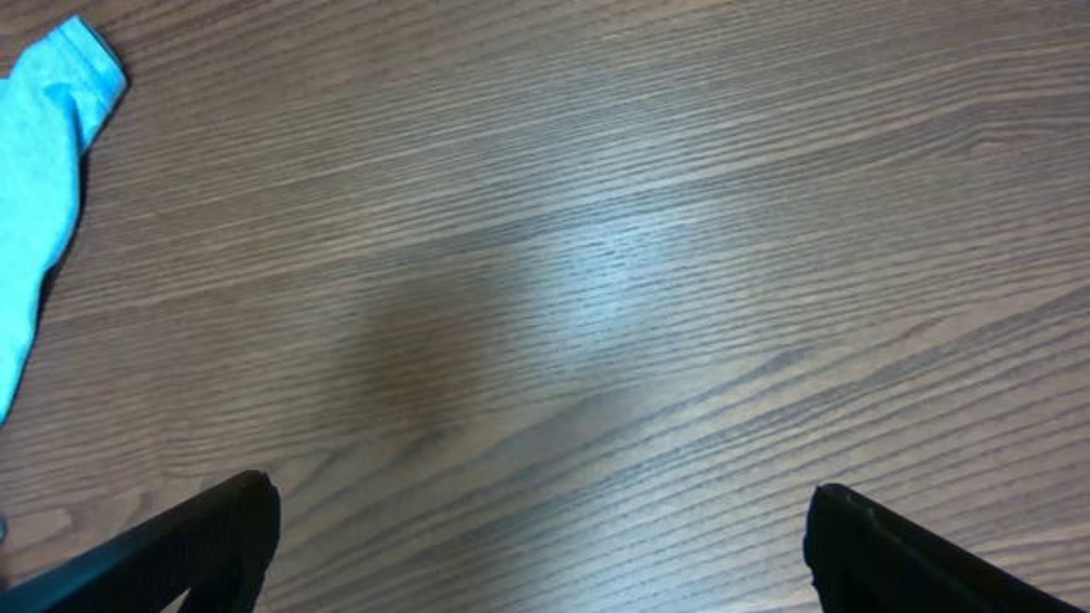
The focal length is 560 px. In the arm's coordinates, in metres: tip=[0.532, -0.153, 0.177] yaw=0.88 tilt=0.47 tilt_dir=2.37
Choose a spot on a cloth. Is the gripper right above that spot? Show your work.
Cloth: pixel (62, 87)
Spot straight below the gripper: (530, 381)
Gap right in the image ≈ -0.216 m
Gap up in the image ≈ 0.134 m
Image right, in the arm's axes = (cos(yaw), sin(yaw)) = (cos(0.88), sin(0.88)) = (0.637, 0.771)
Image up, in the arm's axes = (-sin(yaw), cos(yaw)) = (-0.771, 0.637)
Move = gap right * image right + gap up * image up = -0.216 * (0.637, 0.771) + 0.134 * (-0.771, 0.637) = (-0.241, -0.081) m
New position = tip + move = (0.532, -0.153) + (-0.241, -0.081) = (0.291, -0.234) m
Length of the move = sqrt((-0.241)^2 + (-0.081)^2) = 0.254 m
Lined up (within 0.02 m)? 0.254 >= 0.02, so no
